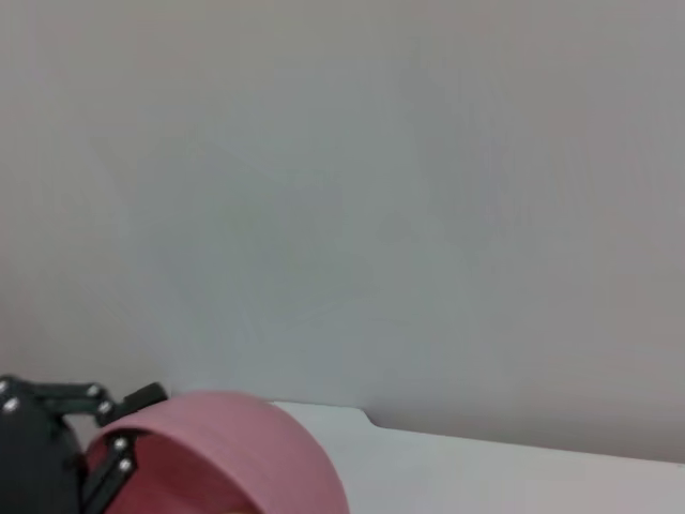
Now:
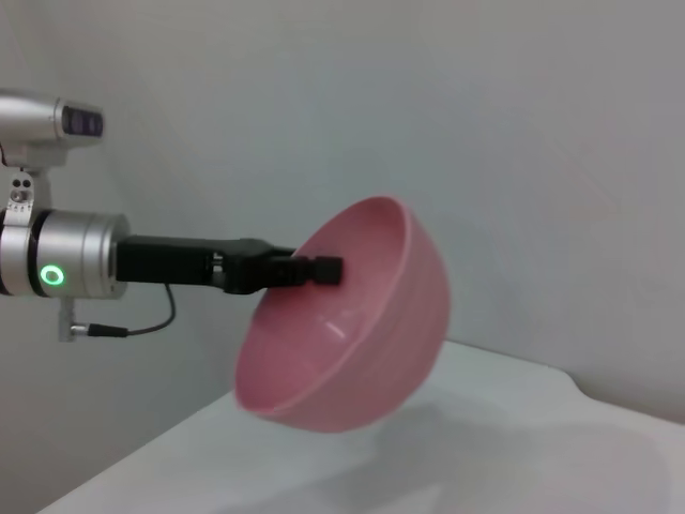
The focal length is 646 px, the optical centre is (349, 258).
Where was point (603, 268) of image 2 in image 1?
[371, 313]
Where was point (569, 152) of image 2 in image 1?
[332, 222]
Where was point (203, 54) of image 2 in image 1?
[5, 152]
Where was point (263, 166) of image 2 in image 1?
[74, 255]
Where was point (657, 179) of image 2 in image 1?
[395, 238]
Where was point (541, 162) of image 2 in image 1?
[313, 231]
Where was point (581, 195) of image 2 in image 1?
[346, 255]
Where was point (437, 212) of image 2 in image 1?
[239, 282]
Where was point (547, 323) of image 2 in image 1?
[340, 368]
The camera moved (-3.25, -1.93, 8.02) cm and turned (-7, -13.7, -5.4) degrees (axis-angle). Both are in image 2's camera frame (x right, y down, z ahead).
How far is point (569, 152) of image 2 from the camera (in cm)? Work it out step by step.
Match in image 1: (332, 222)
Lens distortion: small
With the camera's turn undone = (332, 222) rotated by (7, 13.7, 5.4) degrees = (497, 146)
Disparity in x = 497 − 569 = -72 px
Pixels from centre = 497 − 349 = 148 px
Depth = (focal length × move right − pixels from centre × move ahead) ÷ disparity = (646 × (-3.25) − 148 × 8.02) ÷ (-72) = (-2099.5 − 1186.96) ÷ (-72) = -3286.46 ÷ (-72) = 45.6 cm
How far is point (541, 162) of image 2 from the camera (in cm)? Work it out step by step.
Match in image 1: (313, 231)
Lens distortion: small
With the camera's turn undone = (313, 231) rotated by (7, 13.7, 5.4) degrees = (476, 154)
Disparity in x = 476 − 541 = -65 px
Pixels from centre = 476 − 349 = 127 px
Depth = (focal length × move right − pixels from centre × move ahead) ÷ disparity = (646 × (-3.25) − 127 × 8.02) ÷ (-65) = (-2099.5 − 1018.54) ÷ (-65) = -3118.04 ÷ (-65) = 48.0 cm
